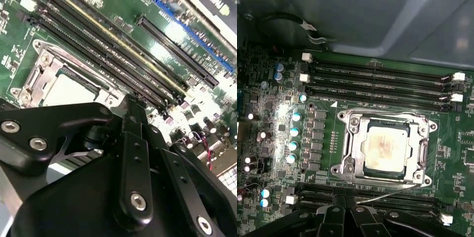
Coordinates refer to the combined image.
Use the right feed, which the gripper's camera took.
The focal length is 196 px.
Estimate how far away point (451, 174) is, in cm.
19.8
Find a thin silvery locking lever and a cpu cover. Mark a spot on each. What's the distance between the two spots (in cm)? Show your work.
Thin silvery locking lever: at (391, 194), depth ~ 19.4 cm
Cpu cover: at (354, 143), depth ~ 19.2 cm
Gap in the image plane ~ 6.3 cm
Depth gap = 19.4 - 19.2 = 0.2 cm
Total distance = sqrt(gap in the image plane**2 + depth gap**2) = sqrt(6.3**2 + 0.2**2) = 6.3 cm
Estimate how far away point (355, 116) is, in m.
0.194
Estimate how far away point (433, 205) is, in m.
0.192
